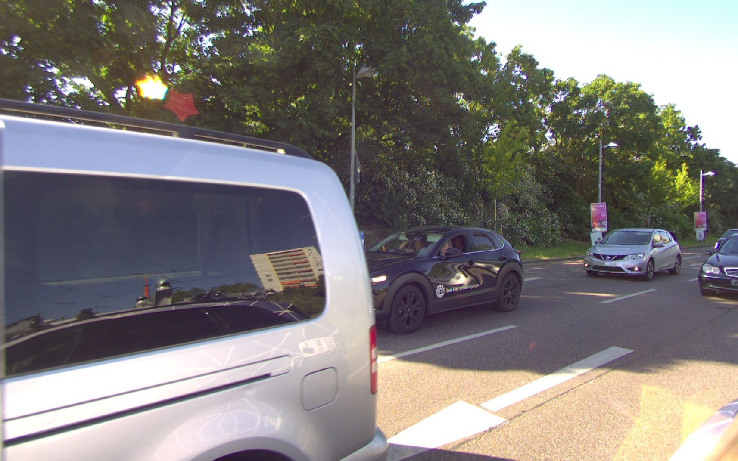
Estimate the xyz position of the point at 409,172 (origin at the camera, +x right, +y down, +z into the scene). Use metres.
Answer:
(2.17, -2.99, 22.99)

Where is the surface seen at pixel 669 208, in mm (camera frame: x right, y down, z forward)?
(29017, -2029, 41811)

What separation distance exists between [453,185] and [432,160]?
1.85 m

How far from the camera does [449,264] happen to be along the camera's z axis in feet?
21.8

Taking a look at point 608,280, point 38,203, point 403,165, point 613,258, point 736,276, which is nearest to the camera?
point 38,203

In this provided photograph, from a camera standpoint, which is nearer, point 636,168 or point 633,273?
point 633,273

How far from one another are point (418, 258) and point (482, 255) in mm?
1482

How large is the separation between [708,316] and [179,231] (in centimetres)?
890

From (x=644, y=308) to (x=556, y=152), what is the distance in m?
25.2

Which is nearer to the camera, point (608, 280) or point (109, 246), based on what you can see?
point (109, 246)

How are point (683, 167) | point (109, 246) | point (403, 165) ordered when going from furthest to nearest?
point (683, 167)
point (403, 165)
point (109, 246)

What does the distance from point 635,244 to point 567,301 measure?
242 inches

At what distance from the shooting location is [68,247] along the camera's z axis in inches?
46.8

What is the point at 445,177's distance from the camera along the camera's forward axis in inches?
952

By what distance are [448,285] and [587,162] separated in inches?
1161

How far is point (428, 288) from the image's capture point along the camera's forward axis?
21.0 feet

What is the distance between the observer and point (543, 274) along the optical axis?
13.5m

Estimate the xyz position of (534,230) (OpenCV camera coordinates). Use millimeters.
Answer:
(9716, 8, 25312)

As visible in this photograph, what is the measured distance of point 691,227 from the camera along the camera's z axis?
135 ft

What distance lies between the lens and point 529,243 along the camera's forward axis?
24189 millimetres

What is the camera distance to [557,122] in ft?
92.8

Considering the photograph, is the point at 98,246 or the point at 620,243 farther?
the point at 620,243

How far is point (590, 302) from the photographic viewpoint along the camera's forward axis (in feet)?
28.2
